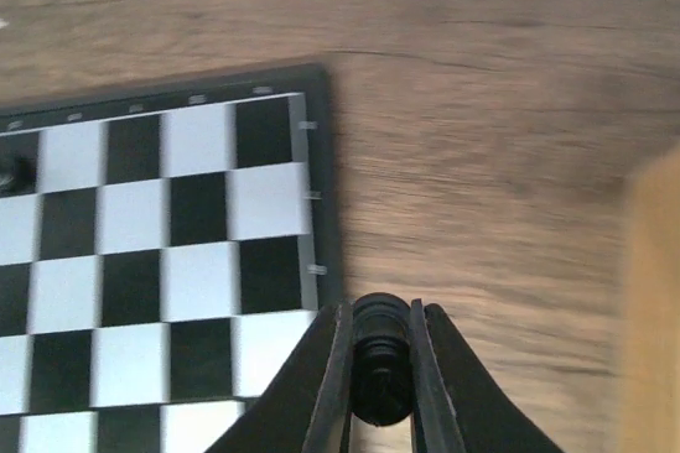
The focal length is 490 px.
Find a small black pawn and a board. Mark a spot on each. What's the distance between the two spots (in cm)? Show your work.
Small black pawn: pixel (8, 175), depth ≈ 22.7 cm
Board: pixel (161, 265), depth ≈ 21.1 cm
Offset in the image plane ≈ 9.0 cm
Depth offset = 22.7 − 21.1 = 1.6 cm
Distance = √(offset in the image plane² + depth offset²) = √(9.0² + 1.6²) = 9.1 cm
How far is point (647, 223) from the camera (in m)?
0.184
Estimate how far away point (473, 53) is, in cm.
23.3
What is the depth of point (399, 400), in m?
0.082
